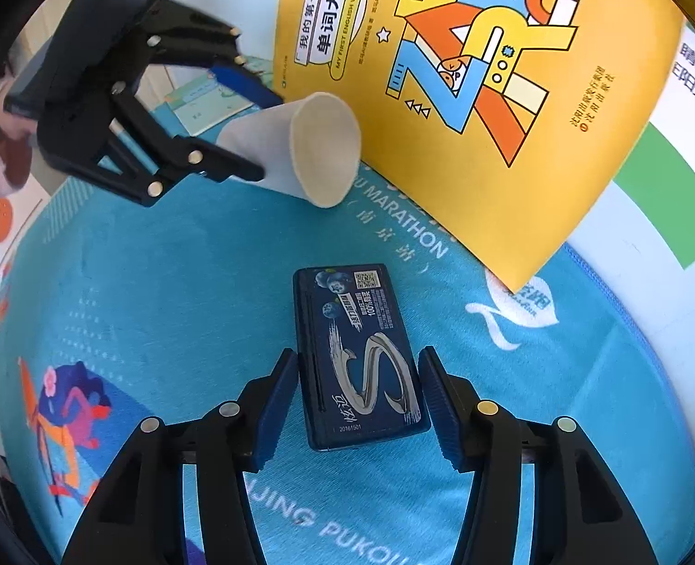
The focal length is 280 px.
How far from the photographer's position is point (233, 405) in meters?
0.074

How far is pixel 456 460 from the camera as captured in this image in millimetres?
63

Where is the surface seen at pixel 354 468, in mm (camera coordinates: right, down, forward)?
(3, 94, 122)

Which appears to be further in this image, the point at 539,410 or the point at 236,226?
the point at 236,226

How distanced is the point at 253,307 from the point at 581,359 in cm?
21.5

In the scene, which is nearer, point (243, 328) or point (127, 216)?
point (243, 328)

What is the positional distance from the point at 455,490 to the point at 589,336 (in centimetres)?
13.5

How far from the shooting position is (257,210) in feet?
0.654

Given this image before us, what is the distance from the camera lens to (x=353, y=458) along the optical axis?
0.408 feet

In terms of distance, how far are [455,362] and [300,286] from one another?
92 millimetres

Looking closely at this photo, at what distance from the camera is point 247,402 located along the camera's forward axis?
0.080 meters

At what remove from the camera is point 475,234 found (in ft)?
0.531

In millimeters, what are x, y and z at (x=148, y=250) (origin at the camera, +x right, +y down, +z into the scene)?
(-167, -27, 193)

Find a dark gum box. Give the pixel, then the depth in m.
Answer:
(357,353), 0.122 m

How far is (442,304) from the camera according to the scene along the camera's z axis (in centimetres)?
15.8

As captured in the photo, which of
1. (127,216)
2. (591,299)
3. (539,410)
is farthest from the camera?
(127,216)

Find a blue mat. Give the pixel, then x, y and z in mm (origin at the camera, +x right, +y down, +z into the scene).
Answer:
(170,280), at (-129, -2, 178)

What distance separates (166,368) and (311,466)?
4.27 inches

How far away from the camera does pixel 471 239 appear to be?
0.545 ft
